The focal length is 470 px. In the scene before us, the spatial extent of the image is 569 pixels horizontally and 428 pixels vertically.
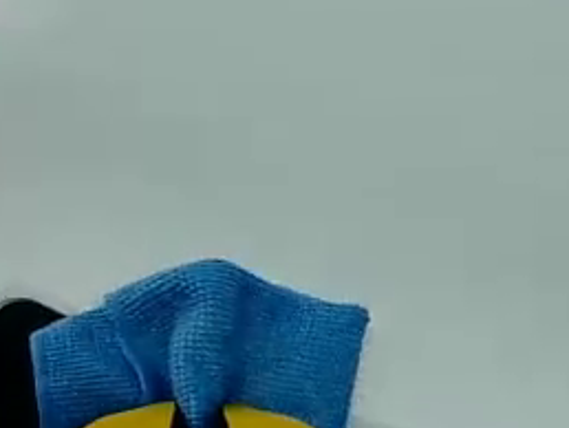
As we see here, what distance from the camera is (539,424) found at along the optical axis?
0.133m

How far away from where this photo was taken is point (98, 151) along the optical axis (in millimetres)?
175

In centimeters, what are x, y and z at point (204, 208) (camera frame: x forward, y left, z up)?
(16.5, 2.9, 0.2)

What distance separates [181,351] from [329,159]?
9.3 cm

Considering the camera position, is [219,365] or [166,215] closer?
[219,365]

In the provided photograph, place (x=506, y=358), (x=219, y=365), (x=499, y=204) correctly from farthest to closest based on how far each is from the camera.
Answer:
(x=499, y=204) > (x=506, y=358) > (x=219, y=365)

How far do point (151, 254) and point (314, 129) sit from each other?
0.079 meters

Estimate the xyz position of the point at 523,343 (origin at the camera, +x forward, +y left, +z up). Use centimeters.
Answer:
(14.5, -8.7, -4.5)

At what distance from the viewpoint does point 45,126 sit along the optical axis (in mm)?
181

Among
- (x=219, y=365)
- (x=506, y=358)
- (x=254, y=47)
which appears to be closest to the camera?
(x=219, y=365)

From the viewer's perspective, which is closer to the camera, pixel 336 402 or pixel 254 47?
pixel 336 402

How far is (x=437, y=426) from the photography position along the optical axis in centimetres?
13.4

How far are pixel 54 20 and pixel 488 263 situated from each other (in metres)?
0.237

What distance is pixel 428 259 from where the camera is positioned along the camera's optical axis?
15.8 centimetres

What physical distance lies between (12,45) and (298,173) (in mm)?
170

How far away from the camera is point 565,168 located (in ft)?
0.570

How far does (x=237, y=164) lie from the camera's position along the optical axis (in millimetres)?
173

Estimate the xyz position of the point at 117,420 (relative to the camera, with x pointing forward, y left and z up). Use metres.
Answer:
(0.095, 0.036, -0.049)

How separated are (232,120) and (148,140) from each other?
0.035 metres

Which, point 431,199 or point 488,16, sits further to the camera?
point 488,16

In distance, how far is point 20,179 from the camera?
0.170 meters

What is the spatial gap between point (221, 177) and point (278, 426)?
9.8 cm

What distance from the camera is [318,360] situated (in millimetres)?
121
